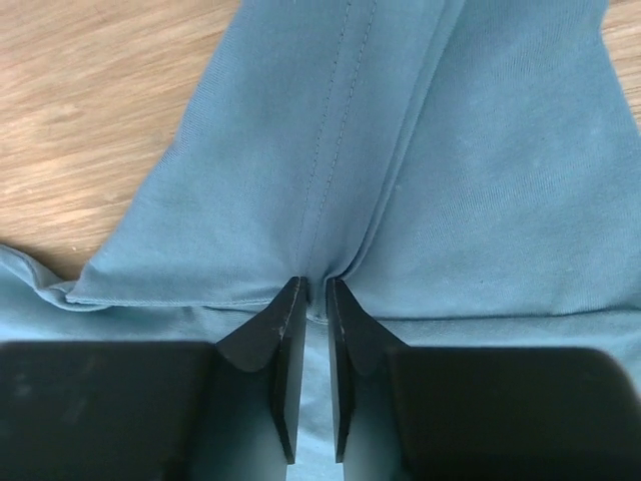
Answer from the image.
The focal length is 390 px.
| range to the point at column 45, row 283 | 175 millimetres. |
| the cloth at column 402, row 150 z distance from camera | 126 millimetres. |
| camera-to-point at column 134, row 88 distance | 135 millimetres. |
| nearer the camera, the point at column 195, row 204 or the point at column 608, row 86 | The point at column 608, row 86. |
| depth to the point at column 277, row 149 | 134 millimetres. |
